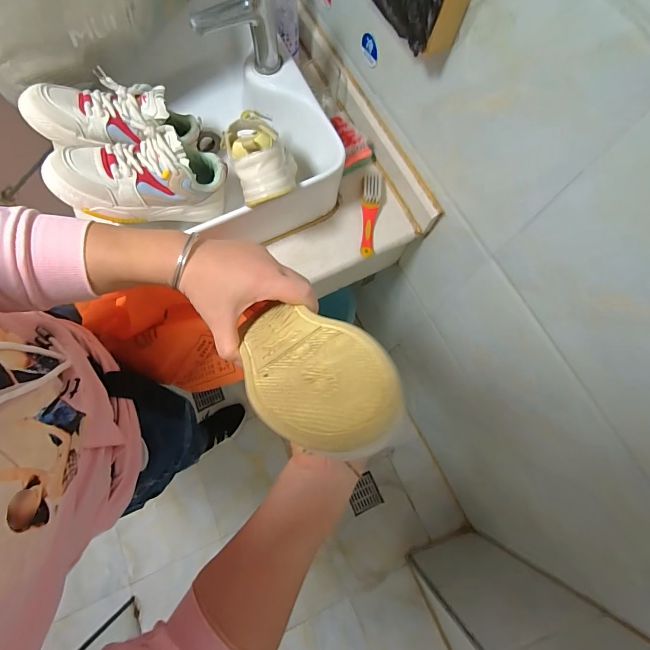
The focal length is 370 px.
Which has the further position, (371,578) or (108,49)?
(371,578)

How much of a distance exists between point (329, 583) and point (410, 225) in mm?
1072

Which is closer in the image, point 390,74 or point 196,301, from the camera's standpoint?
point 196,301

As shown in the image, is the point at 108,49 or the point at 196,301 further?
the point at 108,49

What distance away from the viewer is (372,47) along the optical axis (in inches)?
23.53

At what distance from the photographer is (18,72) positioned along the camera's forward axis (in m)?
0.481

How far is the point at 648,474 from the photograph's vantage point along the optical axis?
519 millimetres

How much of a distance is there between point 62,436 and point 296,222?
18.76 inches

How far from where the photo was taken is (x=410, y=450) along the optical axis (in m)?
1.287

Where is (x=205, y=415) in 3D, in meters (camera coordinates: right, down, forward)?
(-0.407, 0.302, 1.255)

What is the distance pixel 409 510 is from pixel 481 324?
755mm

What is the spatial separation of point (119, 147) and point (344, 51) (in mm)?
455

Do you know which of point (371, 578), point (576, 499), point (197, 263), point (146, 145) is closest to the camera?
point (197, 263)

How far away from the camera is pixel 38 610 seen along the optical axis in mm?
212

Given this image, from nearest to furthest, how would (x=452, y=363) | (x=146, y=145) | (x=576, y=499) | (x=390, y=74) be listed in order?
(x=146, y=145)
(x=390, y=74)
(x=576, y=499)
(x=452, y=363)

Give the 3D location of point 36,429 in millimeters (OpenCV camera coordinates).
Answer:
(-186, 66, 230)

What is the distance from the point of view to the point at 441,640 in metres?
1.079

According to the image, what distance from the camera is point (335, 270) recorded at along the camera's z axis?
0.654 m

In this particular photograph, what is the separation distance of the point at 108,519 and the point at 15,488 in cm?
27.9

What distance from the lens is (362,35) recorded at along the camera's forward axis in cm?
59.8

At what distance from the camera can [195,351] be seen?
1.698 ft

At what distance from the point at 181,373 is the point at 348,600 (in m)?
0.941

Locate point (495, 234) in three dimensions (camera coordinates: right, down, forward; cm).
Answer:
(23.5, -12.8, 53.1)
